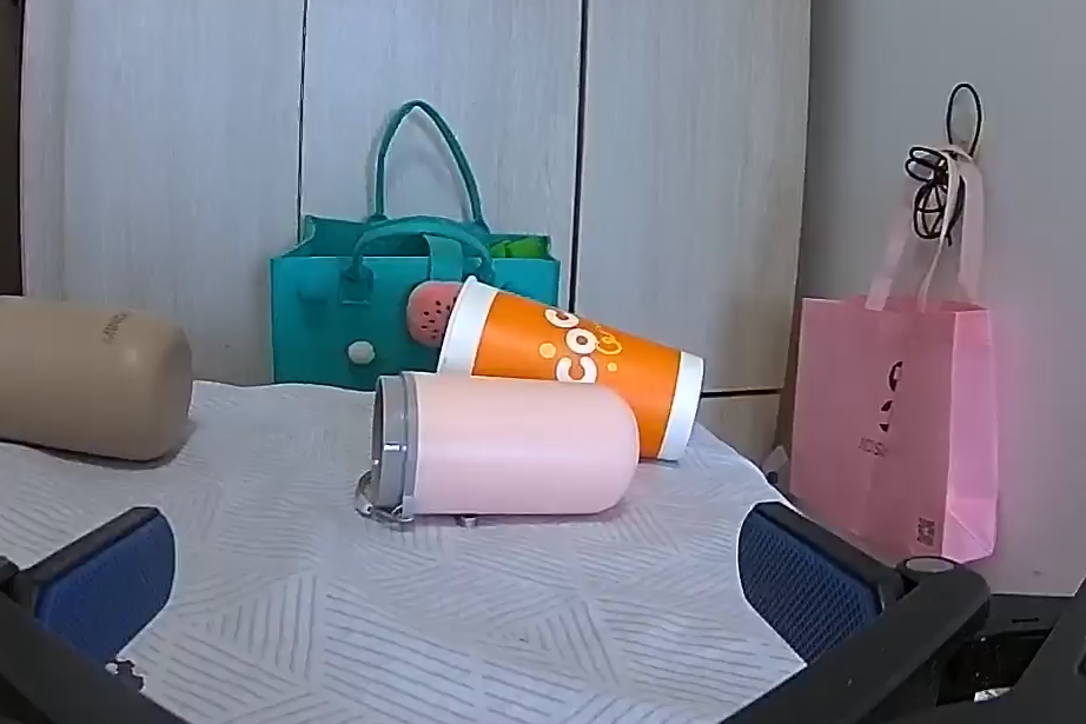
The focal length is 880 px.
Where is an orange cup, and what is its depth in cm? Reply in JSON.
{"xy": [497, 331], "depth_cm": 45.5}
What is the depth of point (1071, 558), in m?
0.65
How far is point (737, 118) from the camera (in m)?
1.15
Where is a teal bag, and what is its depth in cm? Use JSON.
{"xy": [339, 289], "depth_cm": 88.3}
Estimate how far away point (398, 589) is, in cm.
31.6
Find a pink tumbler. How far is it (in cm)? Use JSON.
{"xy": [464, 447], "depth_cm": 36.0}
